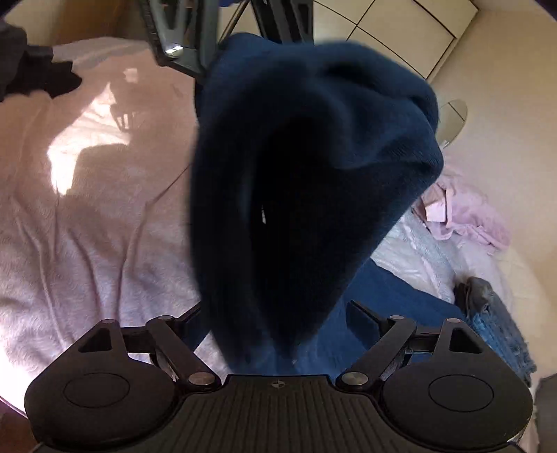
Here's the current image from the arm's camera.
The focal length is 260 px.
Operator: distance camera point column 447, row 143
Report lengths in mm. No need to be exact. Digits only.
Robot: 1410
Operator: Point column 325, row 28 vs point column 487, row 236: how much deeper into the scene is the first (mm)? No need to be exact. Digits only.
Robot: 679
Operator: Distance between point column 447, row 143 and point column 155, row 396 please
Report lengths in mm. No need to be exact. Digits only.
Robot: 2007
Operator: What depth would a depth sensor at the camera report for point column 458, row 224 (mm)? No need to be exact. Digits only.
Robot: 749
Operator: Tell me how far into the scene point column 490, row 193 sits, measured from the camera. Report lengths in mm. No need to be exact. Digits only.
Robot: 1050
